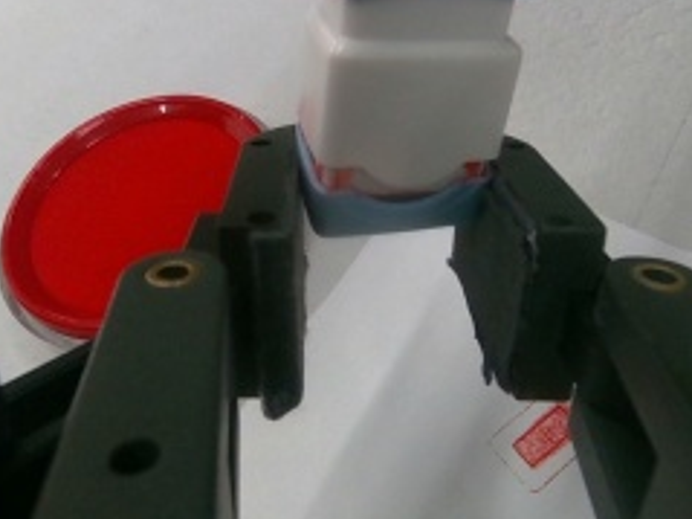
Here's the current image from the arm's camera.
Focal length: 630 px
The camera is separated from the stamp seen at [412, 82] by 0.086 m.
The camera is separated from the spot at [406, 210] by 0.094 m.
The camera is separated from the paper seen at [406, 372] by 0.143 m.
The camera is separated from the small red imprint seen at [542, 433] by 0.131 m.
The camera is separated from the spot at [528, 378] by 0.087 m.
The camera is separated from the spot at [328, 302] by 0.155 m.
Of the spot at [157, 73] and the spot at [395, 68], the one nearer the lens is the spot at [395, 68].
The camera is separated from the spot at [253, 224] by 0.080 m.
